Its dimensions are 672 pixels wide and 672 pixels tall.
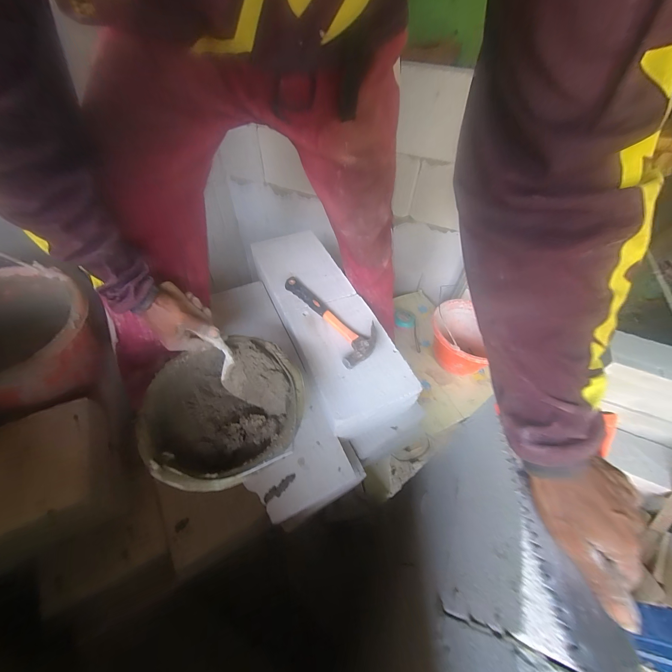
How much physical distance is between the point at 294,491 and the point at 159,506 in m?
0.287

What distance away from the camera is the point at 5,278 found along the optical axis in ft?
1.891

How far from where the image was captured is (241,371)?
0.501 m

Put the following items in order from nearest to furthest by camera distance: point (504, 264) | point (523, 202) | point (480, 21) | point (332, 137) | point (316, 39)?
point (523, 202), point (504, 264), point (316, 39), point (332, 137), point (480, 21)

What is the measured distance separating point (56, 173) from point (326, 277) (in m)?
0.555

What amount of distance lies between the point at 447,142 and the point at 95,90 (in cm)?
84.3

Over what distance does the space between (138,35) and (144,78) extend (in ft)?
0.130

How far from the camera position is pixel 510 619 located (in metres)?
0.255

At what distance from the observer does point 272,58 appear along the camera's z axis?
387 millimetres

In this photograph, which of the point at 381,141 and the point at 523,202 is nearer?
the point at 523,202

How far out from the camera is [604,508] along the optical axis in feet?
0.809

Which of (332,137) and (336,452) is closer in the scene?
(332,137)

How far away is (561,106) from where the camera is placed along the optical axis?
0.159 metres

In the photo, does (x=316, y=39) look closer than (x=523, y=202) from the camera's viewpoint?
No

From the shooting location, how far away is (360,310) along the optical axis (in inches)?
27.65

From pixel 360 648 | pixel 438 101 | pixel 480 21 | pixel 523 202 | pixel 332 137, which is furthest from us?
pixel 360 648

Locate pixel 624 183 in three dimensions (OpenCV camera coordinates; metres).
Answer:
(0.182, -0.097, 0.181)

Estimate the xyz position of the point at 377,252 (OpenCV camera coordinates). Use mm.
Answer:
(91, -184, 629)

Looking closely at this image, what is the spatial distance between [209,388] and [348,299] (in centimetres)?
38.2

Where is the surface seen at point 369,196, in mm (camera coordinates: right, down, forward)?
(64, -265, 543)

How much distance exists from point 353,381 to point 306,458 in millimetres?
178

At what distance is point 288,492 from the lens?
1.755ft

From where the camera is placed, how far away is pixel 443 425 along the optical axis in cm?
86.4
